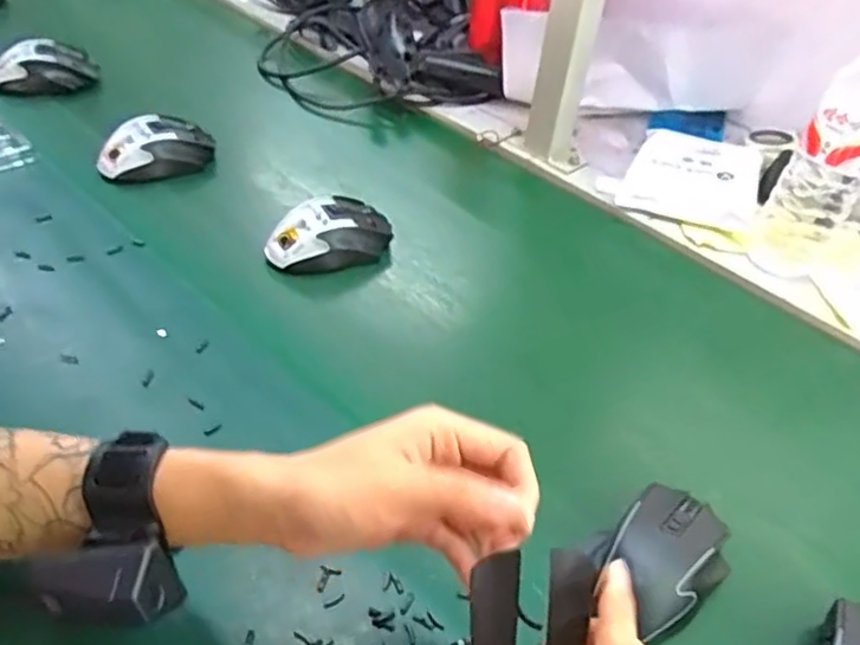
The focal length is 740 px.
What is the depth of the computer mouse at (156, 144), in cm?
75.2
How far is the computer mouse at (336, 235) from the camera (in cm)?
67.1
